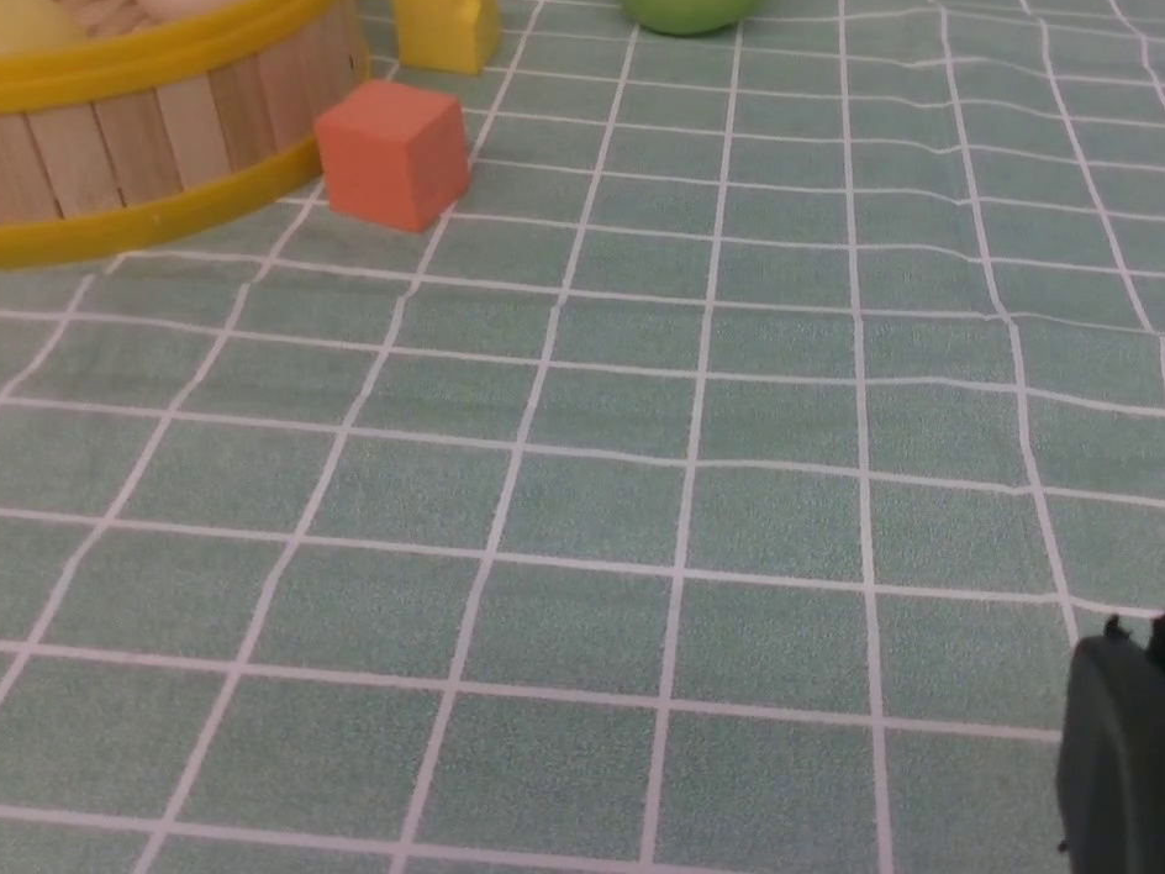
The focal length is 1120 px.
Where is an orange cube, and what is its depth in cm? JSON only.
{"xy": [393, 153], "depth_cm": 37.0}
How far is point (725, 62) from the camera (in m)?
0.49
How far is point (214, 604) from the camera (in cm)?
27.3
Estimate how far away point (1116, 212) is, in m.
0.40
